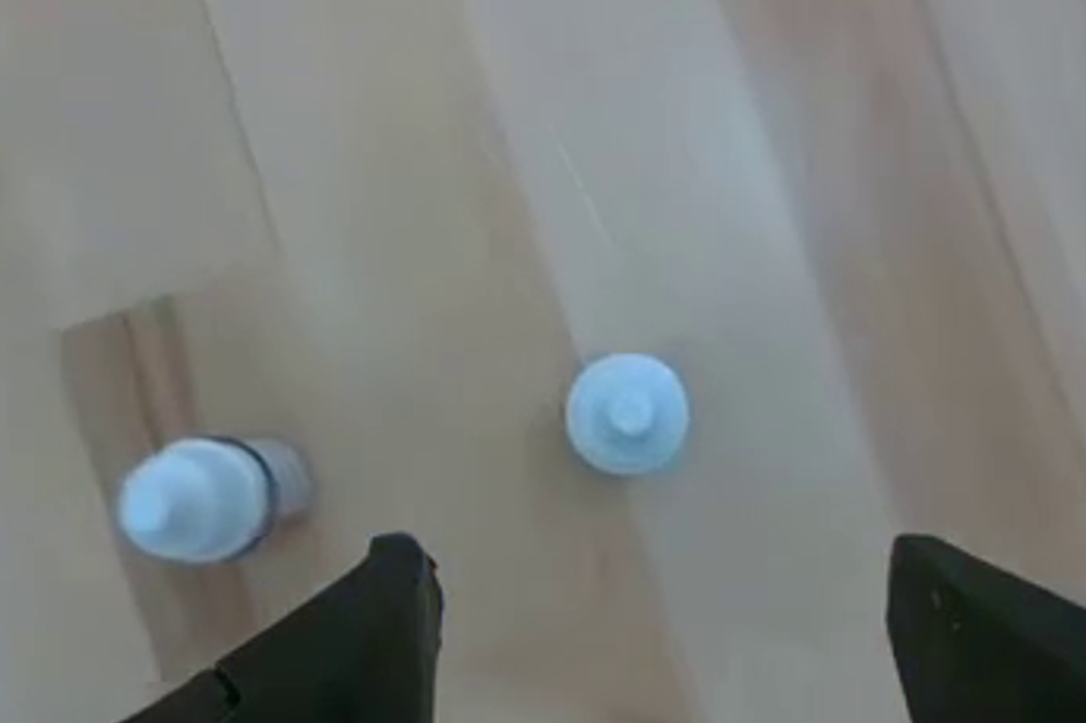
Input: Looking at this photo, what's the depth of the white cap at (623, 405)? Answer in a sentence.
Output: The white cap at (623, 405) has a depth from the camera of 14.8 centimeters.
Input: I'm curious how wide the white cap at (623, 405) is. Answer in a sentence.
Output: The white cap at (623, 405) is approximately 1.8 centimeters in width.
Input: At what distance from the camera does the small white-capped bottle at (219, 487) appear? Answer in a sentence.
Output: In this image, the depth of the small white-capped bottle at (219, 487) is roughly 14.4 centimeters.
Input: what is distance between the white cap at (623, 405) and the small white-capped bottle at (219, 487)
Answer in a sentence.
Output: Measured in 3D, the distance from the white cap at (623, 405) to the small white-capped bottle at (219, 487) is 5.8 centimeters.
